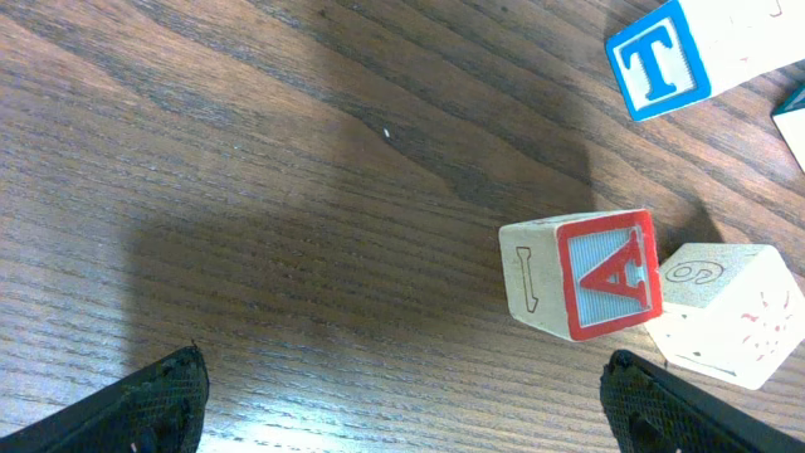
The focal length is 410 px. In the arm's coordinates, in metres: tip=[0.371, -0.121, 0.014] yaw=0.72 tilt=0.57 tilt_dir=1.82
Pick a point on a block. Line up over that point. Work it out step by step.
Block: pixel (580, 257)
Spot straight below the gripper: (379, 347)
Gap right in the image ≈ 0.043 m
Gap up in the image ≈ 0.028 m
Image right, in the arm's axes = (cos(yaw), sin(yaw)) = (cos(0.72), sin(0.72)) = (0.752, 0.659)
Image up, in the arm's axes = (-sin(yaw), cos(yaw)) = (-0.659, 0.752)
Move = gap right × image right + gap up × image up = 0.043 × (0.752, 0.659) + 0.028 × (-0.659, 0.752) = (0.014, 0.049) m
Goal = tip + move = (0.371, -0.121) + (0.014, 0.049) = (0.385, -0.072) m
Length of the move = √(0.014² + 0.049²) = 0.051 m
Lined up already (within 0.02 m)? 0.051 ≥ 0.02, so no
